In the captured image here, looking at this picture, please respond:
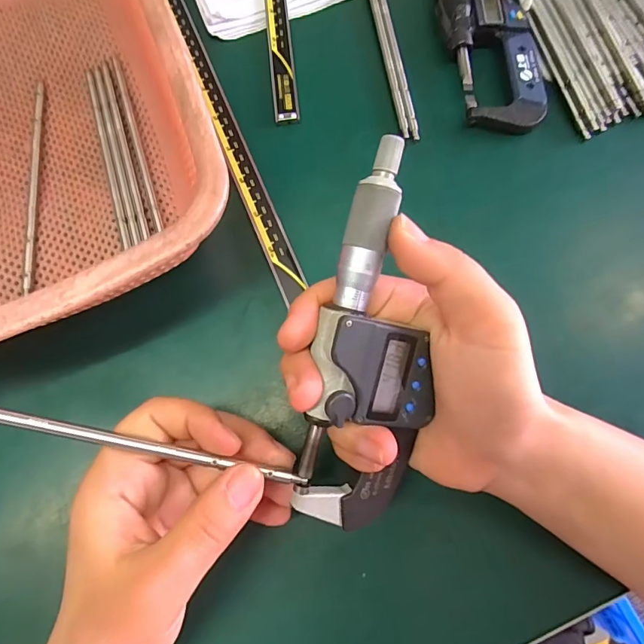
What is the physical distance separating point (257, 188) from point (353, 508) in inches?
7.43

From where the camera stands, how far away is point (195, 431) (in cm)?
18.0

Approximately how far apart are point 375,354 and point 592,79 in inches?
9.96

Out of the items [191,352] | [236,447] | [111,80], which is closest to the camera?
[236,447]

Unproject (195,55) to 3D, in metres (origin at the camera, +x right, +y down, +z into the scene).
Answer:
(-0.087, -0.184, 0.291)

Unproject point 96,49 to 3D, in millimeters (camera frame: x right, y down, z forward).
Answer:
(-157, -189, 289)

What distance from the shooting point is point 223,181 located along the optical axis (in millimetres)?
195

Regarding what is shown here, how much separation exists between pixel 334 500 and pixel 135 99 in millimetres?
273

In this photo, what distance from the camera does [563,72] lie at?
0.936ft

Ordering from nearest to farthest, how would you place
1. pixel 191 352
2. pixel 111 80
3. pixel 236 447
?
pixel 236 447 < pixel 191 352 < pixel 111 80

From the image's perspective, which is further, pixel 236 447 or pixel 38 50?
pixel 38 50

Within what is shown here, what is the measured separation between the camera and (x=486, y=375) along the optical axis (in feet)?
0.534

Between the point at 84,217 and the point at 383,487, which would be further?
the point at 84,217

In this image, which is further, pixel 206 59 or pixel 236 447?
pixel 206 59

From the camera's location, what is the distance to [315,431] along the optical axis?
180 mm

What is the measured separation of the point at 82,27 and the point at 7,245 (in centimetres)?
16.6

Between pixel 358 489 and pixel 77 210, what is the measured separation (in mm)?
232

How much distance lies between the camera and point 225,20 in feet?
0.982

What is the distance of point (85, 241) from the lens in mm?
257

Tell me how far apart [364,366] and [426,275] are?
0.042 m

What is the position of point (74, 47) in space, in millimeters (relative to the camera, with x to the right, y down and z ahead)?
(-173, -191, 290)

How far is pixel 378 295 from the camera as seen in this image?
18.7cm

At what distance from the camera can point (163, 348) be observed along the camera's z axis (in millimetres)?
251
